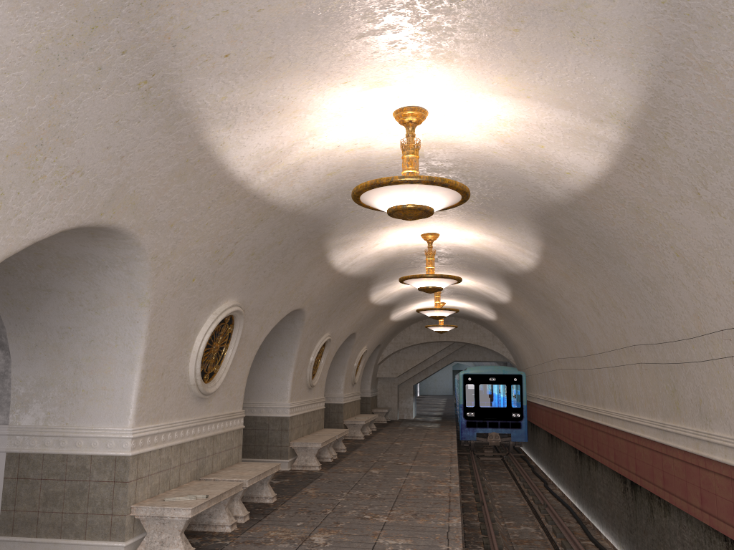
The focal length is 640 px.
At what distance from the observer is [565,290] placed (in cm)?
1006

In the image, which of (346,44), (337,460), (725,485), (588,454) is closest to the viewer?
(346,44)

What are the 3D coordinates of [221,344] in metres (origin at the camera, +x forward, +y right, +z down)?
(8.34, -1.91, 0.92)

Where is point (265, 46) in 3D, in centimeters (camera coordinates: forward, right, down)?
(413, -66, -149)

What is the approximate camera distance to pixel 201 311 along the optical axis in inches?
280

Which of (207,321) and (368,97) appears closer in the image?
(368,97)

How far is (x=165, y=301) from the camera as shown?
6214 mm

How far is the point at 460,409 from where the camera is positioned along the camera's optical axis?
20770mm

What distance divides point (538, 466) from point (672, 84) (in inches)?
708

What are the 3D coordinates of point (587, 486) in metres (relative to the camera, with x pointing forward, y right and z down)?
(12.67, 4.39, 4.22)

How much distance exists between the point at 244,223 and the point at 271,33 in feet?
9.29

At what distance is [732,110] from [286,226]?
4.88 metres

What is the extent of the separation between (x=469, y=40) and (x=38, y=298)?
15.0 ft

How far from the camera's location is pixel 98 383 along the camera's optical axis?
6193 millimetres

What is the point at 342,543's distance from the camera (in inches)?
264

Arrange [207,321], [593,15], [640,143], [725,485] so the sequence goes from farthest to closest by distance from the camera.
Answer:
[207,321], [725,485], [640,143], [593,15]

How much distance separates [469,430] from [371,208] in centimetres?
1629

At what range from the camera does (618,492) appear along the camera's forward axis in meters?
10.2

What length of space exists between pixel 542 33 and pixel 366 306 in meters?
11.5

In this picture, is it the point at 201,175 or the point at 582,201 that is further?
the point at 582,201

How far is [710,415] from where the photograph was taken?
6.25 meters

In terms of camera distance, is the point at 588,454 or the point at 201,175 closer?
the point at 201,175

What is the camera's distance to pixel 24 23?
3044 mm
